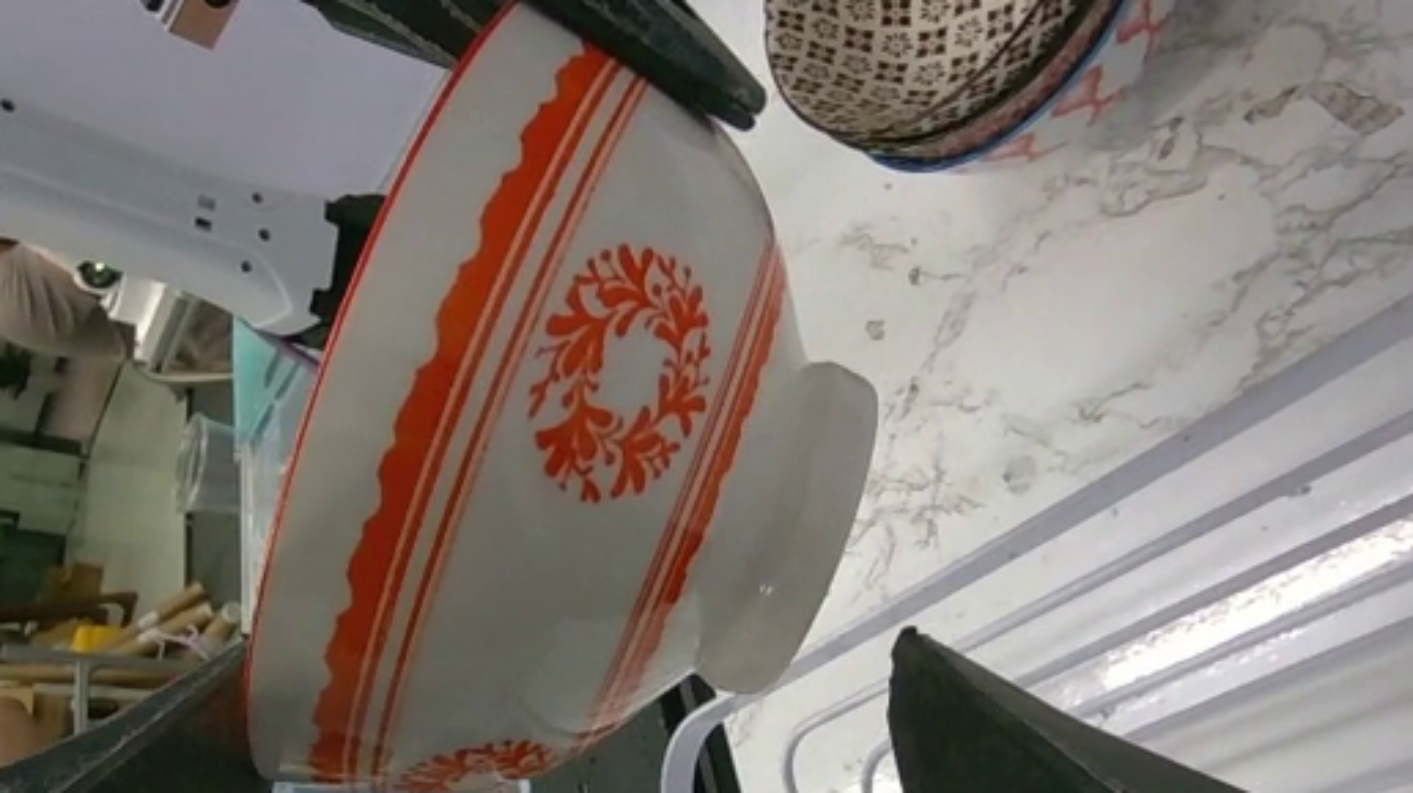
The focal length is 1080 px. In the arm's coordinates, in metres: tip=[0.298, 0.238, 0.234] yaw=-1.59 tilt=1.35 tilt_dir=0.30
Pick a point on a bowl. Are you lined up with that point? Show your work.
Bowl: pixel (577, 481)
Spot straight below the gripper: (1289, 757)
Gap right in the picture ~ 0.036 m, ignoring height (the point only appears left of the landing spot because of the viewpoint)
Gap up in the picture ~ 0.011 m
Picture right, in the arm's axes = (cos(yaw), sin(yaw)) = (cos(-1.59), sin(-1.59)) = (-0.019, -1.000)
Picture up, in the arm's axes = (-sin(yaw), cos(yaw)) = (1.000, -0.019)
Move = gap right * picture right + gap up * picture up = 0.036 * (-0.019, -1.000) + 0.011 * (1.000, -0.019) = (0.010, -0.036) m
Target = tip + move = (0.298, 0.238) + (0.010, -0.036) = (0.308, 0.202) m
Length of the move = sqrt(0.010**2 + (-0.036)**2) = 0.037 m
Lined up (within 0.02 m)? 0.037 >= 0.02, so no
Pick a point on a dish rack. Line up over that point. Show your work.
Dish rack: pixel (1252, 599)
Spot straight below the gripper: (1289, 757)
Gap right in the picture ~ -0.002 m
Gap up in the picture ~ 0.042 m
Picture right, in the arm's axes = (cos(yaw), sin(yaw)) = (cos(-1.59), sin(-1.59)) = (-0.019, -1.000)
Picture up, in the arm's axes = (-sin(yaw), cos(yaw)) = (1.000, -0.019)
Move = gap right * picture right + gap up * picture up = -0.002 * (-0.019, -1.000) + 0.042 * (1.000, -0.019) = (0.042, 0.001) m
Target = tip + move = (0.298, 0.238) + (0.042, 0.001) = (0.340, 0.239) m
Length of the move = sqrt(0.042**2 + 0.001**2) = 0.042 m
Lined up to begin with (within 0.02 m)? 0.042 >= 0.02, so no
